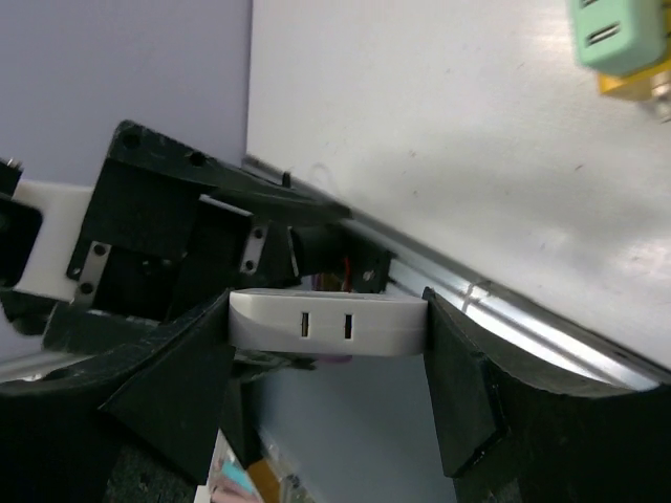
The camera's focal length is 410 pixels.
Tell me the distance between the camera and point column 47, row 368. (in inches)
Answer:
24.8
Which one's further back, point column 559, row 264 or point column 103, row 223?
Answer:
point column 559, row 264
Which is closer: point column 520, row 270, point column 174, row 91?
Answer:
point column 520, row 270
distance camera point column 74, row 38
(in inches)
Answer:
21.1
How far apart, point to point, are point column 103, row 223 and point column 559, row 264? (in inches)
Answer:
12.2
Between point column 174, row 91 and point column 520, row 270, how far is it? (in inches)
Answer:
22.2
